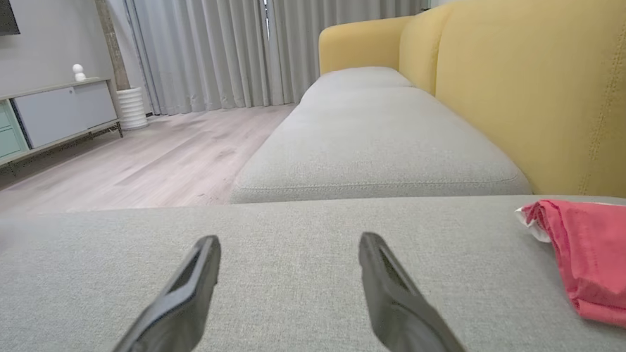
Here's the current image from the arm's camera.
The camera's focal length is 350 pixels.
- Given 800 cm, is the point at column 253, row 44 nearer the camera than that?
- Yes.
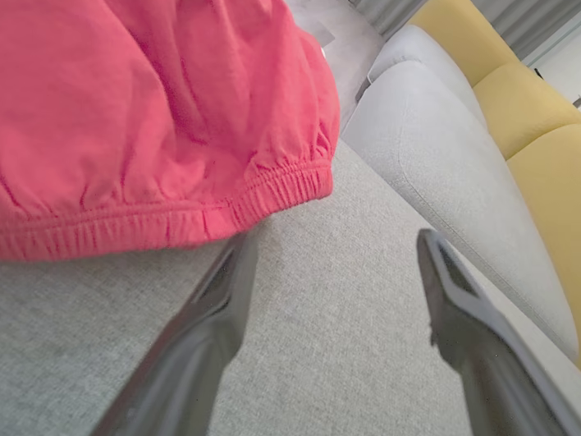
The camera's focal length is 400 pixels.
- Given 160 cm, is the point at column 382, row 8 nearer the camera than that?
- No.
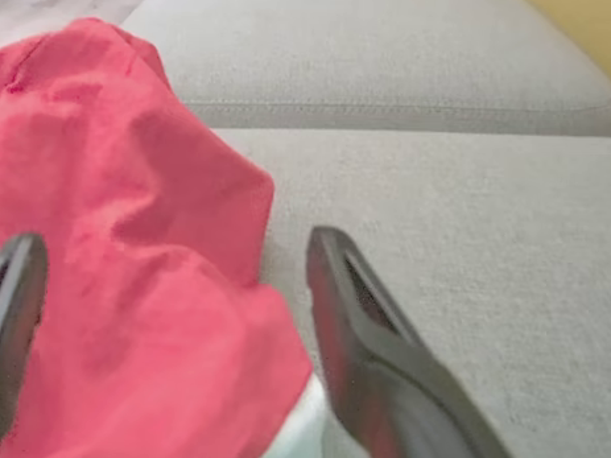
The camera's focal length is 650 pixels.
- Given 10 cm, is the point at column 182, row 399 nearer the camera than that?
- No.
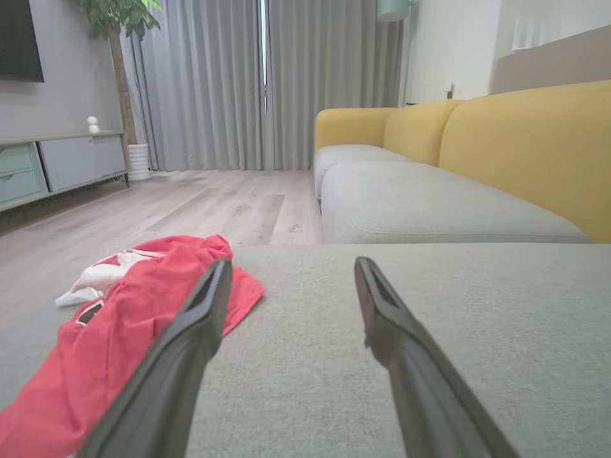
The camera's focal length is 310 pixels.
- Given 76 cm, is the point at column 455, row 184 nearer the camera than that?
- No.
